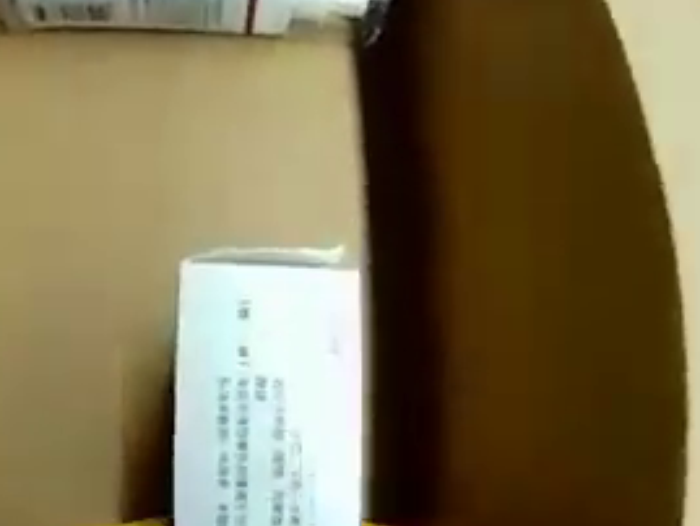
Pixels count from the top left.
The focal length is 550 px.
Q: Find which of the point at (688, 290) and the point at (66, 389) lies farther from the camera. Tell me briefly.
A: The point at (66, 389) lies farther out.
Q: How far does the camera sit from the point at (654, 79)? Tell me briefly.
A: Looks like 8.1 centimetres.
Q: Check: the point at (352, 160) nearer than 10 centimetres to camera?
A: No.
